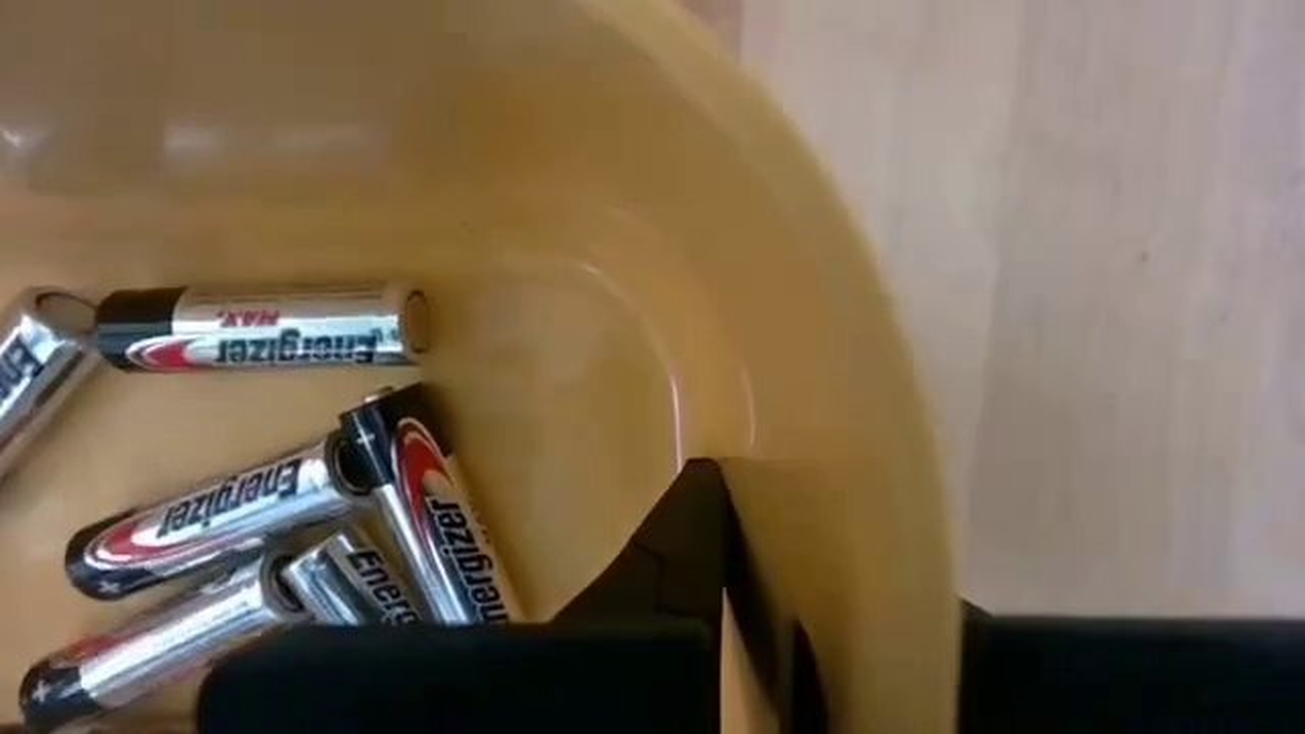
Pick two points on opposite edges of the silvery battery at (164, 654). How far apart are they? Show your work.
Real size ≈ 1.2 cm
Edges: (145, 615), (176, 679)
Size in the image = √((176 - 145)² + (679 - 615)²) = 71 px
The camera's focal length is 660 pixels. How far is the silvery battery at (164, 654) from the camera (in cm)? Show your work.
Distance from the camera = focal length × real size / size in the image = 660 × 1.2 / 71 = 11.2 cm
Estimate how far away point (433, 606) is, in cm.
11.0
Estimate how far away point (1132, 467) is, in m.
0.112
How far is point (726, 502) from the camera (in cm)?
8.9
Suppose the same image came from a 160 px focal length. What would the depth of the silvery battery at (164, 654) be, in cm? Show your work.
Distance from the camera = focal length × real size / size in the image = 160 × 1.2 / 71 = 2.7 cm
